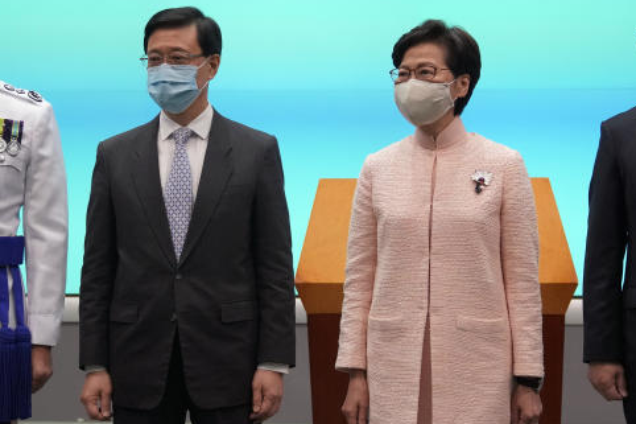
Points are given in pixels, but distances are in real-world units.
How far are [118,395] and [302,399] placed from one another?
2.77 m

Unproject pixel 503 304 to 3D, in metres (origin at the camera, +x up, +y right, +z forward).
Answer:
(-0.22, 0.44, 2.55)

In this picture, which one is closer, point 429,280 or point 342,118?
point 429,280

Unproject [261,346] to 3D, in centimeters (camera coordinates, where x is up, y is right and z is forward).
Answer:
(-33, -14, 271)

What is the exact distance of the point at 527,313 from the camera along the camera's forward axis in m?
2.54

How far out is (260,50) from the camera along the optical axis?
5.34 m

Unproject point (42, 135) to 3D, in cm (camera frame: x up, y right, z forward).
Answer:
(20, -72, 278)

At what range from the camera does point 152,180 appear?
2708 millimetres

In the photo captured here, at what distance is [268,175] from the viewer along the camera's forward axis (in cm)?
278

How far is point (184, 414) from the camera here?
275 centimetres

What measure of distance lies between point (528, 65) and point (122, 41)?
203cm

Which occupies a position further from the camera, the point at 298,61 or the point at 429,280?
the point at 298,61

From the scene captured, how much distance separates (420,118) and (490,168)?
208 mm

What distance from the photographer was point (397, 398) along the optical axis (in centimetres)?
253

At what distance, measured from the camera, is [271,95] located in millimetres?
5342

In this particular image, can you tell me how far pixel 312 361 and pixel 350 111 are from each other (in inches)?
84.4

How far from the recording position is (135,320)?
8.75 ft

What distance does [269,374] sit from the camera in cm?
270

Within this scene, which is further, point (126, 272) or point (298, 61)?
point (298, 61)

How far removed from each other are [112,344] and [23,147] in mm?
555

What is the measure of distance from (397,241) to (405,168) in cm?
19
